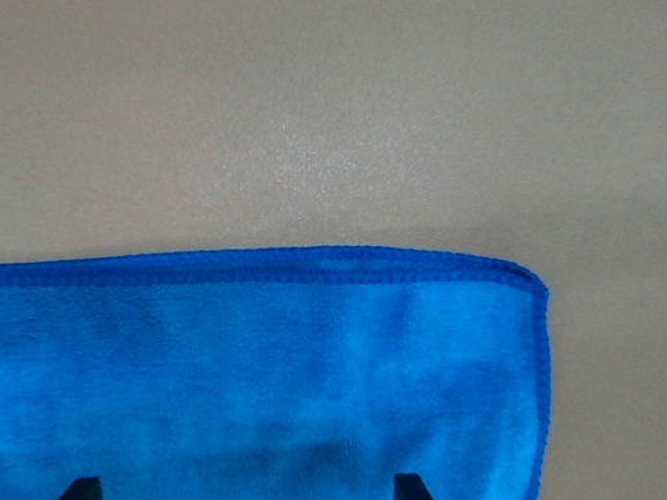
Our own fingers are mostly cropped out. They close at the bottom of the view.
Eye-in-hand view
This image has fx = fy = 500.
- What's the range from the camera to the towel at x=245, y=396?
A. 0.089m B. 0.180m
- B. 0.180m
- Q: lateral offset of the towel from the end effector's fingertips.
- left 0.002m
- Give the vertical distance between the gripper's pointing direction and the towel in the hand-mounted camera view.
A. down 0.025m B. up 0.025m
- B. up 0.025m
